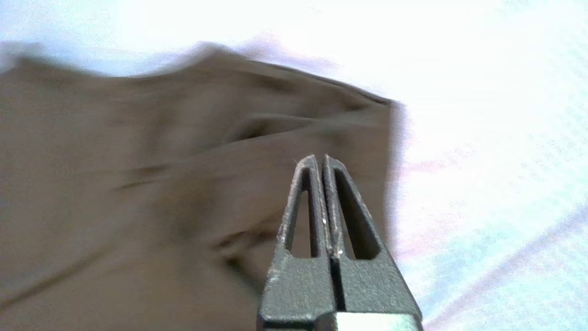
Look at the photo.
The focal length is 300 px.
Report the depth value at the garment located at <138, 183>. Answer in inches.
9.2 inches
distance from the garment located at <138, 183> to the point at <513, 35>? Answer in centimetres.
29.7 centimetres
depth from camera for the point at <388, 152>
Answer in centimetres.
21.2 centimetres
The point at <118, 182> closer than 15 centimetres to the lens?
No
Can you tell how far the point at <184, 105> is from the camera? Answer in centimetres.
24.1 centimetres
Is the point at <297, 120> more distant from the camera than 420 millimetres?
No
